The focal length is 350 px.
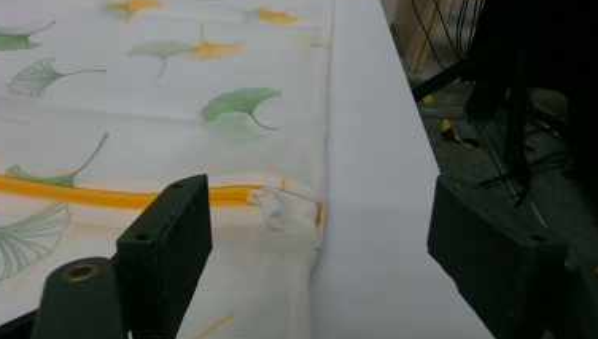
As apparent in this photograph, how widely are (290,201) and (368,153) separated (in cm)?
6.3

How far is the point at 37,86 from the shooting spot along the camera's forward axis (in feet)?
0.766

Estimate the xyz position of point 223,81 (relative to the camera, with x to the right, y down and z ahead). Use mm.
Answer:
(-55, -64, 252)

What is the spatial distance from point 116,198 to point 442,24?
1.583 metres

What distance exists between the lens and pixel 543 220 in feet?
3.298

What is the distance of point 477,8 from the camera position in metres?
1.485

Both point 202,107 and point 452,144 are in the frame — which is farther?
point 452,144

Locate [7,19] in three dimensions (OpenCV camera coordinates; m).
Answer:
(-0.267, -0.137, 0.310)

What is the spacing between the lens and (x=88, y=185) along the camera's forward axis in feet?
0.561

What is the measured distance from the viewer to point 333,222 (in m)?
0.168

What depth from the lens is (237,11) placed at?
355mm

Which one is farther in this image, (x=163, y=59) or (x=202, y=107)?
(x=163, y=59)

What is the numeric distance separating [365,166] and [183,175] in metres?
0.100

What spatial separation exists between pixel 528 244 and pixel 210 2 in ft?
1.271

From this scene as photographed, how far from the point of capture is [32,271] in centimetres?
13.4

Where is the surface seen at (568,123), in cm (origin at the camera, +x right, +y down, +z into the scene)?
(82.7, -14.1, 107.8)

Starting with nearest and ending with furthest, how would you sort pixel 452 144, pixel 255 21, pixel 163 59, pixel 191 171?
pixel 191 171
pixel 163 59
pixel 255 21
pixel 452 144

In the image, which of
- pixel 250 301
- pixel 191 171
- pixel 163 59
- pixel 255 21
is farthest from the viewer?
pixel 255 21

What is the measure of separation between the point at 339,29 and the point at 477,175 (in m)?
0.939

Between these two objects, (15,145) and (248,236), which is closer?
(248,236)

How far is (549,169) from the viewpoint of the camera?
1162mm

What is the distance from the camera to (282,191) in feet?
0.575

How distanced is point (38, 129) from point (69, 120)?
17 mm
